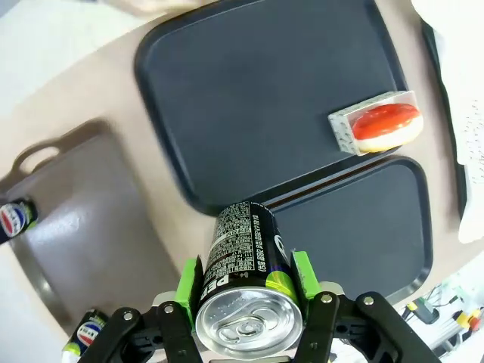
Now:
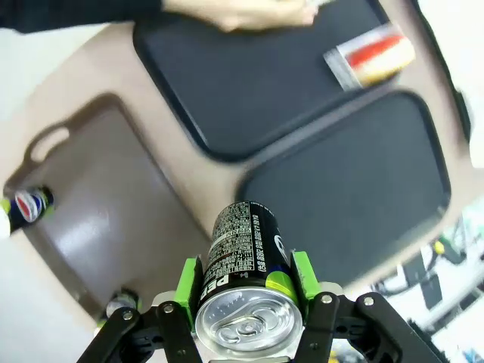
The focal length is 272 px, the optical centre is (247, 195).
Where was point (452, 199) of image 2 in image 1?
[433, 267]
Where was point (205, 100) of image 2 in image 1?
[197, 146]
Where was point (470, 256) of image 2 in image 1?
[442, 315]
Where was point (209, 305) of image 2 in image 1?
moved
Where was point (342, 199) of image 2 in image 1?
[321, 260]
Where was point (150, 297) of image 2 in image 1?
hidden
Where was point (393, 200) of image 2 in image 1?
[372, 265]
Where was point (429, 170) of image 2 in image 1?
[414, 239]
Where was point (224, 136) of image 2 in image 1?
[211, 185]
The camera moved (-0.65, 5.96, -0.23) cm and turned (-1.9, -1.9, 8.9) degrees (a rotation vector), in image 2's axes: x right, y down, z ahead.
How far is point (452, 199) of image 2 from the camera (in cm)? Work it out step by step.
In image 1: (433, 267)
Lens distortion: too large to triangulate
Depth ≈ 42.0 cm
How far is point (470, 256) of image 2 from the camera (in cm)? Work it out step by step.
In image 1: (442, 315)
Lens distortion: too large to triangulate
Depth ≈ 64.4 cm
